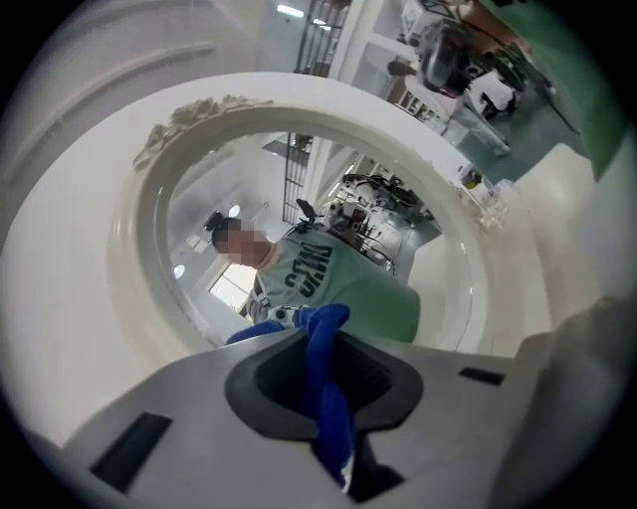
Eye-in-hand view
- Find the cloth. Give the pixel, then the depth in meters. If something is missing from the image, reply skip.
- (325, 383), 0.07 m
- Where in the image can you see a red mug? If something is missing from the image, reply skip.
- skip
